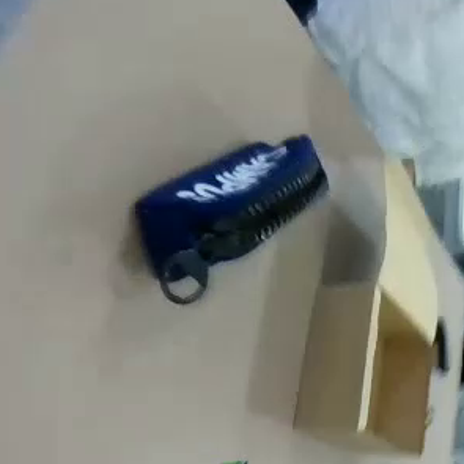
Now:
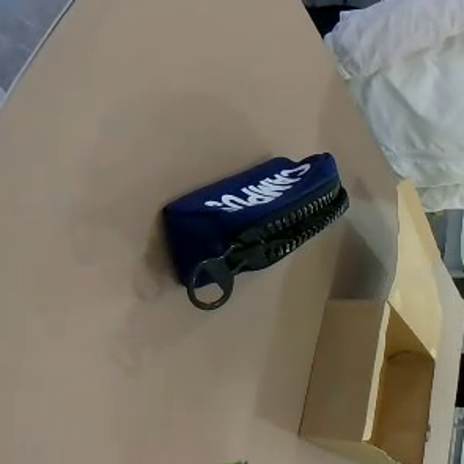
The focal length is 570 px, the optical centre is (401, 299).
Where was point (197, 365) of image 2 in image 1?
[182, 361]
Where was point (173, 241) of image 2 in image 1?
[148, 235]
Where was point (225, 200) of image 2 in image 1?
[198, 189]
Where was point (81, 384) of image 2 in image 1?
[60, 387]
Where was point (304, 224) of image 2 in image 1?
[279, 208]
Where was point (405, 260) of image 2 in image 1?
[394, 241]
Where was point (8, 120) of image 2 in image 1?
out of view
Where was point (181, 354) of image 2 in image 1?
[164, 350]
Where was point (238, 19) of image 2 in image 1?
[207, 7]
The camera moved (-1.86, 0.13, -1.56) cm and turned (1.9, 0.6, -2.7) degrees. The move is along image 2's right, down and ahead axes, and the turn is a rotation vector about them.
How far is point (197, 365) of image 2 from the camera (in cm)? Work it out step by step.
Match in image 1: (182, 361)
Lens distortion: too large to triangulate
Depth ≈ 49.9 cm
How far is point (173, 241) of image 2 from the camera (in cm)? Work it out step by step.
Match in image 1: (148, 235)
Lens distortion: too large to triangulate
Depth ≈ 44.4 cm
